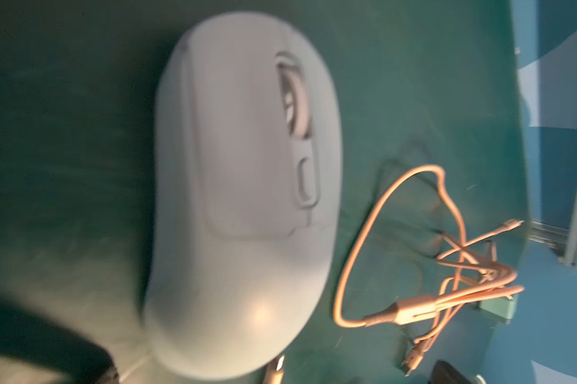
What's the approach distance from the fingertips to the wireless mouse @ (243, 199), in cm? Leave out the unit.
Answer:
0.8
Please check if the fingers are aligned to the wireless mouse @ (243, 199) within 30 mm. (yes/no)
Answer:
No
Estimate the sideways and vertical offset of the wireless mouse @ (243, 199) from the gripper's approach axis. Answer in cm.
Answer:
0.8 left, 5.0 up
